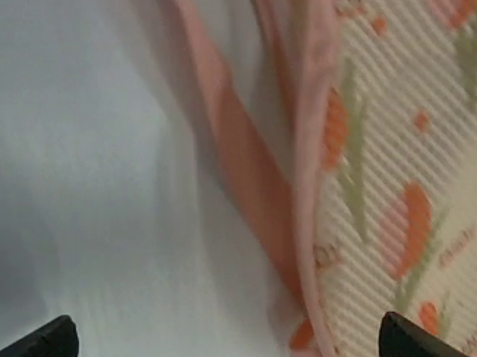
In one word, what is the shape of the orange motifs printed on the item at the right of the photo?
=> Elongated
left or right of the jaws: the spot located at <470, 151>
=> Right.
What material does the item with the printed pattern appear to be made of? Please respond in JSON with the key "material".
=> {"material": "fabric"}
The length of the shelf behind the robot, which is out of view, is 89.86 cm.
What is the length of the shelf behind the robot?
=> 89.86 cm
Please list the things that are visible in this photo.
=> Patterned cloth item with pink trim, pale surface, dark gripper tips
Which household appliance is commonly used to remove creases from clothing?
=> An iron
